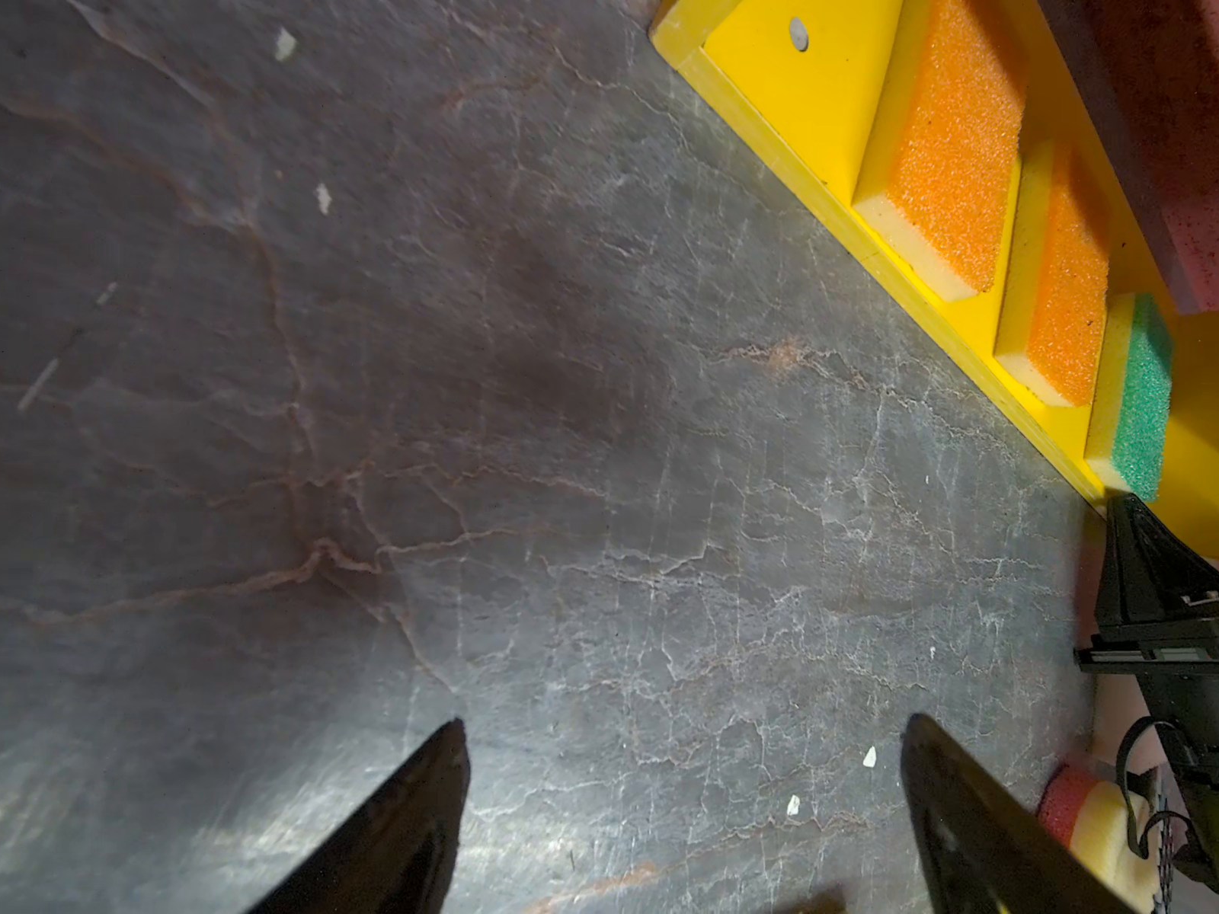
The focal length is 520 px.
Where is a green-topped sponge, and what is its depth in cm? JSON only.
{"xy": [1135, 369], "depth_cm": 32.7}
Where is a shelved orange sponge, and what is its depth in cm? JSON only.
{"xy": [932, 188], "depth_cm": 19.1}
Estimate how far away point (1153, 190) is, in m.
0.452
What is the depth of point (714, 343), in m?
0.174
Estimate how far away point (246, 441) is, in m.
0.106
